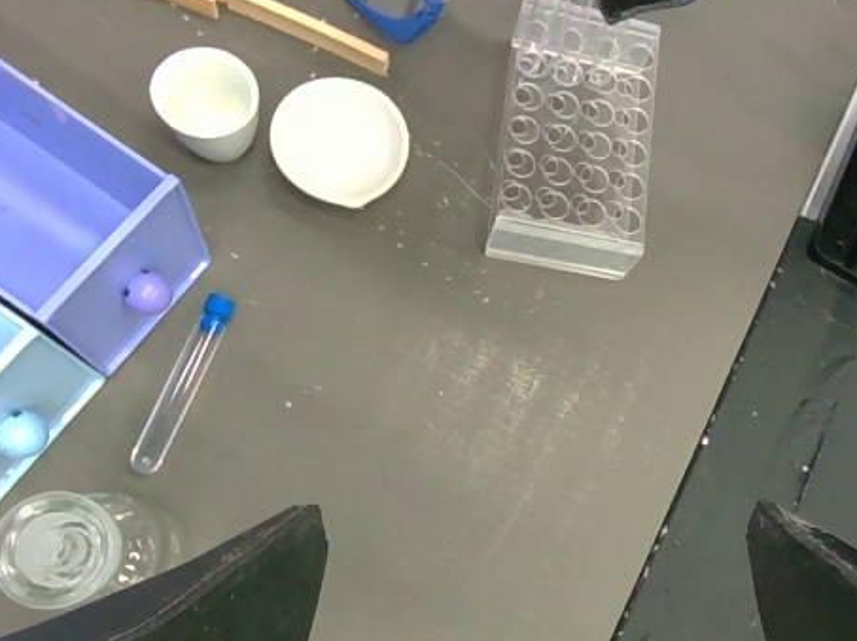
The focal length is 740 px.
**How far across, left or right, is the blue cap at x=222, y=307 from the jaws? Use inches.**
left 5.7 in

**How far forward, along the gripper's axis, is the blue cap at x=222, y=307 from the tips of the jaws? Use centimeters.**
18.2 cm

